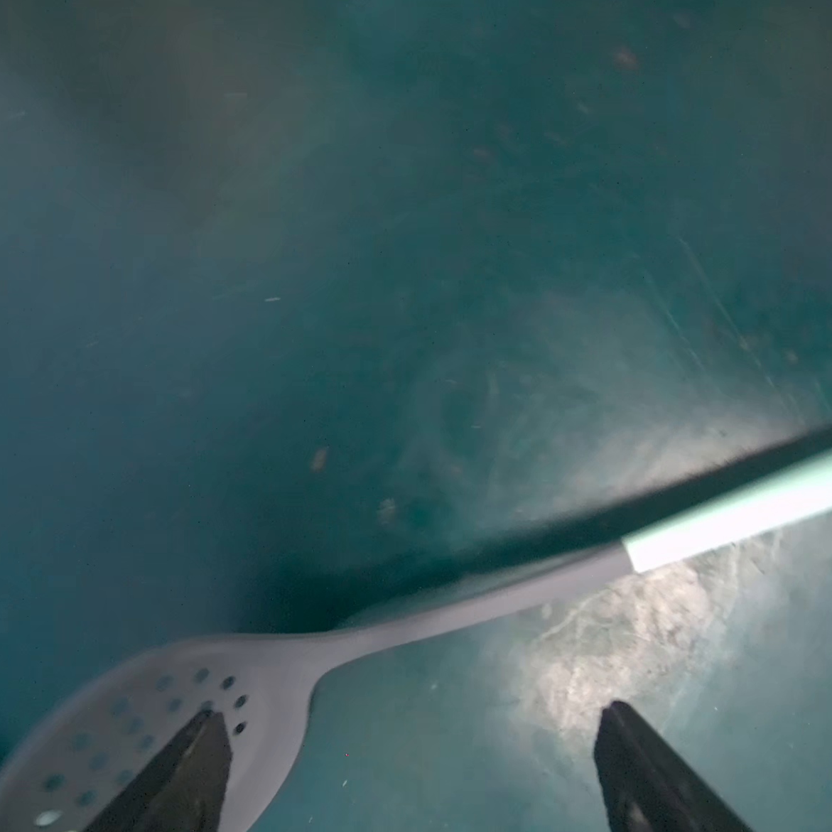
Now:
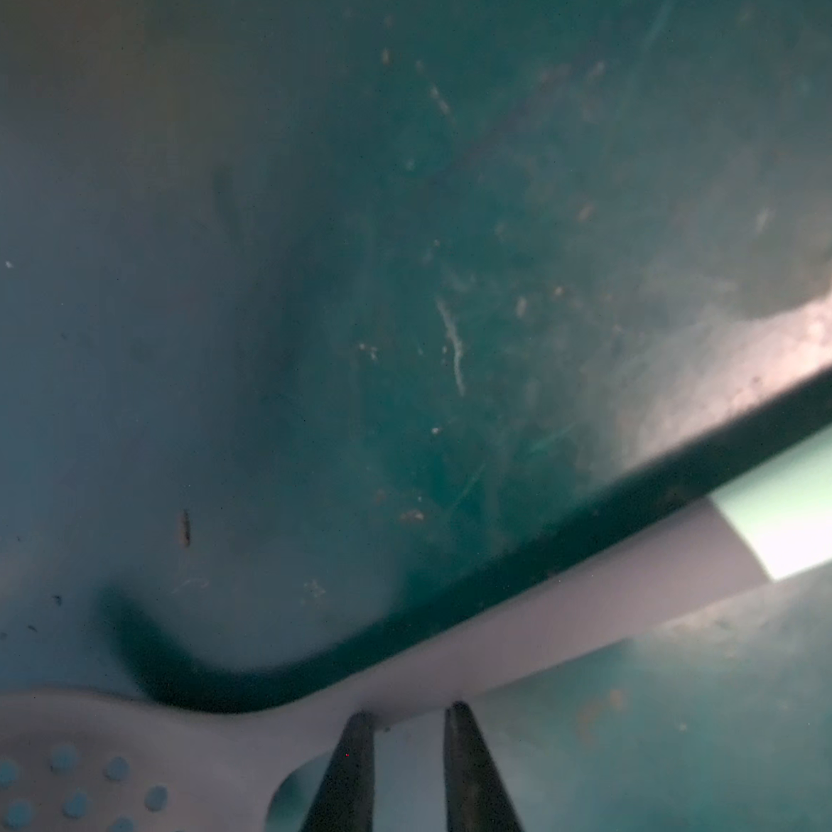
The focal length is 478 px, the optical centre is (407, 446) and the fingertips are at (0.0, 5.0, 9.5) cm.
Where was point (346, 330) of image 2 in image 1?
[443, 371]
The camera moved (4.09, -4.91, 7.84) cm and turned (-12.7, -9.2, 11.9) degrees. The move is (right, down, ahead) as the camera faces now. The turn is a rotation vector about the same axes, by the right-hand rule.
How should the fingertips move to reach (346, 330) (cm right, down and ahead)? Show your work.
In image 1: (443, 371)
Lens distortion: small
Without the rotation = (443, 371) rotated by (12.7, 9.2, -11.9) degrees = (497, 239)
Parallax in x = 497 − 346 = 151 px
Pixels from centre = 497 − 407 = 90 px
Depth = (focal length × move right − pixels from centre × move ahead) / parallax = (478 × 4.09 − 90 × 7.84) / 151 = (1955.02 − 705.6) / 151 = 1249.42 / 151 = 8.3 cm
Right of the camera = (x − centre x) × depth / focal length = (346 − 407) × 8.3 / 478 = -1.1 cm
Down from the camera = (y − centre y) × depth / focal length = (330 − 446) × 8.3 / 478 = -2.0 cm
Offset = (right, down, depth) − fingertips = (-1.1, -2.0, 8.3) − (0.0, 5.0, 9.5) = (-1.1, -7.0, -1.2) cm
If I closed now, would that point be between the fingertips? no
